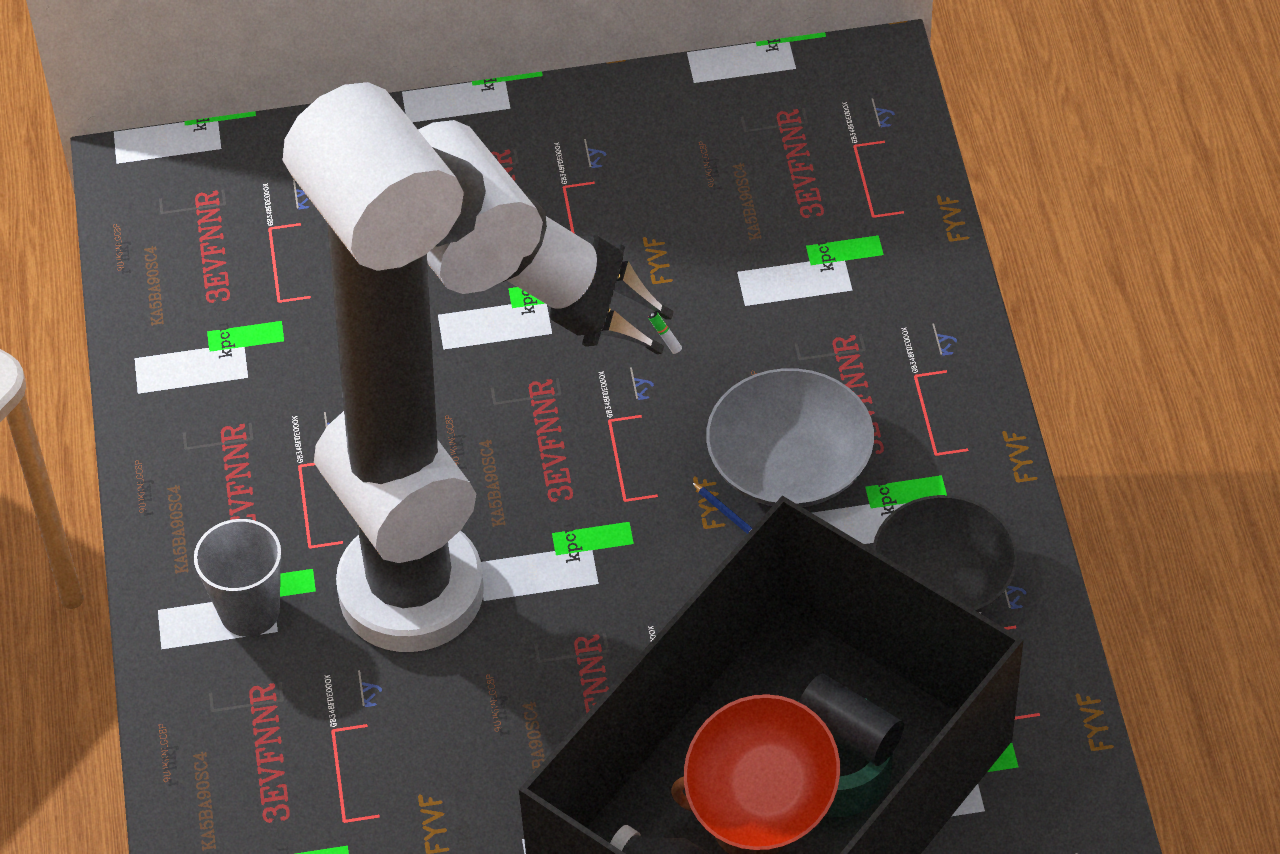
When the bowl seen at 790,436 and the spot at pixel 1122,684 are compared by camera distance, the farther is the spot at pixel 1122,684.
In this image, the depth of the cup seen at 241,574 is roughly 3.2 m.
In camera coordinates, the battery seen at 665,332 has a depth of 3.2 m.
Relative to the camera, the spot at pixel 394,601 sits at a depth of 3.2 m.
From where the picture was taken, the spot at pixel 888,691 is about 3.2 m away.
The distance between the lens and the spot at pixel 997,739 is 3.1 m.
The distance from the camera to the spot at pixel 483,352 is 3.4 m.
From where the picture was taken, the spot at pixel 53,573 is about 4.2 m away.
